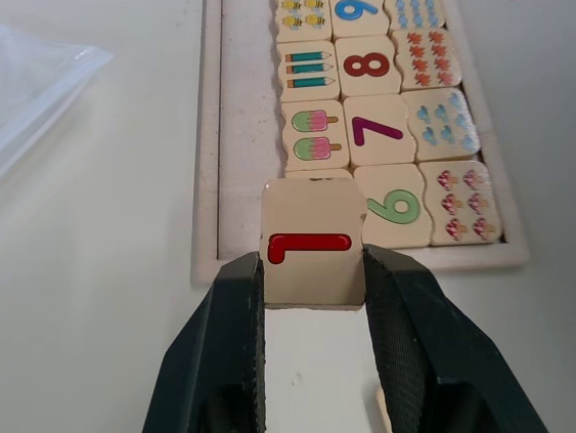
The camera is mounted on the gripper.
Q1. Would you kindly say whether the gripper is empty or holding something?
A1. The gripper is closed around an object and holding it.

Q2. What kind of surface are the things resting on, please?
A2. A plain, pale, smooth surface

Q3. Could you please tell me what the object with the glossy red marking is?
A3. It is a light wooden puzzle tile with a red number one on it.

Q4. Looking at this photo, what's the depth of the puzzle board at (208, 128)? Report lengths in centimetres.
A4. 18.3 cm

